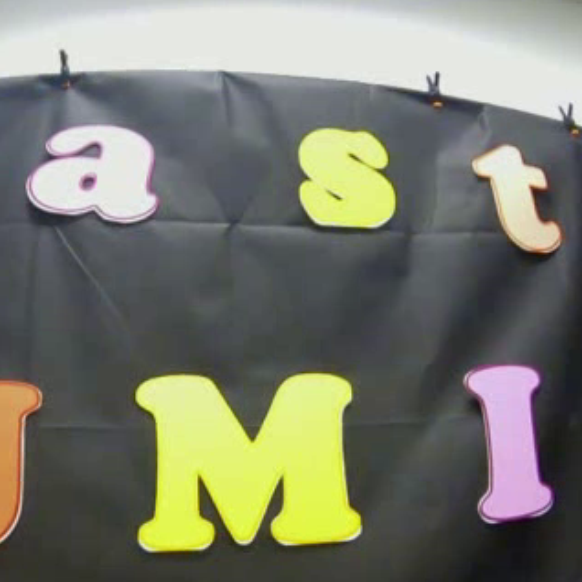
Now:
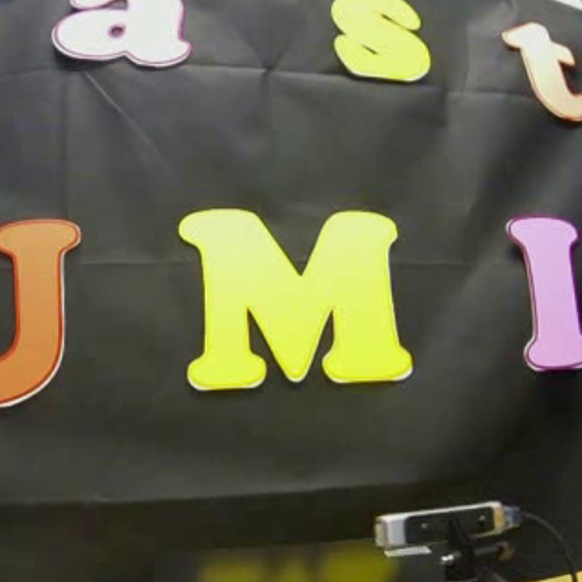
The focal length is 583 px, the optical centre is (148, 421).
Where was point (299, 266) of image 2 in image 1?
[251, 432]
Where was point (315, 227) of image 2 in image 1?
[270, 392]
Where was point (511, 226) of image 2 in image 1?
[470, 378]
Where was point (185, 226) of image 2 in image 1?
[142, 392]
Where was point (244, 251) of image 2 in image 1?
[198, 418]
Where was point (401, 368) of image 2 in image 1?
[350, 530]
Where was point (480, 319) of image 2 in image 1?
[433, 476]
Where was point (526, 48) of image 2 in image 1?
[496, 176]
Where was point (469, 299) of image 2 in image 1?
[423, 456]
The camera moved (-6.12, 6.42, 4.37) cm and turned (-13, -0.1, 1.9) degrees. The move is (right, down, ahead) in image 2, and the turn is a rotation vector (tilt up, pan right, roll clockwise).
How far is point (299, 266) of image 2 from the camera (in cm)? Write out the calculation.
Same point in image 1: (251, 432)
Lens distortion: too large to triangulate
Estimated depth ≈ 75.3 cm
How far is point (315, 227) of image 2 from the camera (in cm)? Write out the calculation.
Same point in image 1: (270, 392)
Lens distortion: too large to triangulate
Estimated depth ≈ 75.4 cm
